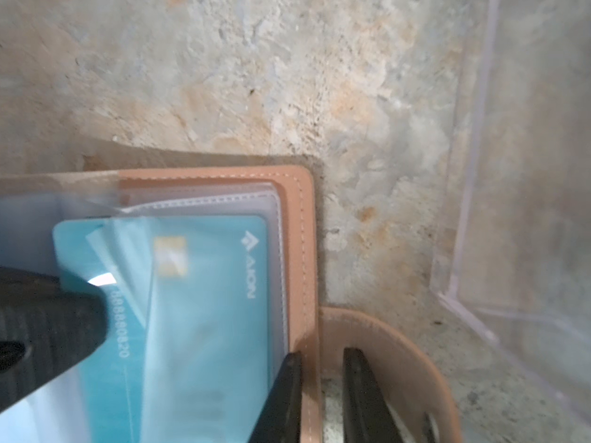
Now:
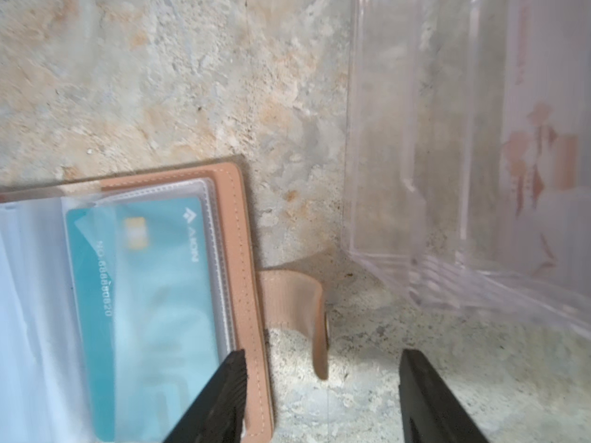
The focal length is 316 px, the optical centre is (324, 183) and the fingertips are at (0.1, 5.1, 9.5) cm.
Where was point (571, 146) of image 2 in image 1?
out of view
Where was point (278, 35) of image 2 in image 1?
out of view
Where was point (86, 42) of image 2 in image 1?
out of view
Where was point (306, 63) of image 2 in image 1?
[401, 35]
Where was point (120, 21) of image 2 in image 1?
out of view
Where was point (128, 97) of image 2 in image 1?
[162, 72]
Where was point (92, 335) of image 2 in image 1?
[102, 376]
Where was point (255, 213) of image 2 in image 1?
[320, 234]
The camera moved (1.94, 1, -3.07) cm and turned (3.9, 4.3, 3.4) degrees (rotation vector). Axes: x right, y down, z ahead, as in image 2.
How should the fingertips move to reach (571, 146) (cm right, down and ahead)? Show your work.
Same point in image 1: out of view, so can't triangulate
Depth by eye ≈ 7.7 cm
Right of the camera = (x - centre x) · depth / focal length = (571 - 324) · 7.7 / 316 = 6.0 cm
Down from the camera = (y - centre y) · depth / focal length = (146 - 183) · 7.7 / 316 = -0.9 cm
Offset = (right, down, depth) - fingertips = (6.0, -0.9, 7.7) - (0.1, 5.1, 9.5) = (5.9, -6.0, -1.8) cm
If I closed now, would that point be between the fingertips? no
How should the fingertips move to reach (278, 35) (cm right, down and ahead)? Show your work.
Same point in image 1: out of view, so can't triangulate
Depth by eye ≈ 12.3 cm
Right of the camera ≈ -1.8 cm
Down from the camera ≈ -5.4 cm
Offset = (right, down, depth) - fingertips = (-1.8, -5.4, 12.3) - (0.1, 5.1, 9.5) = (-1.9, -10.5, 2.8) cm
If I closed now, would that point be between the fingertips? no
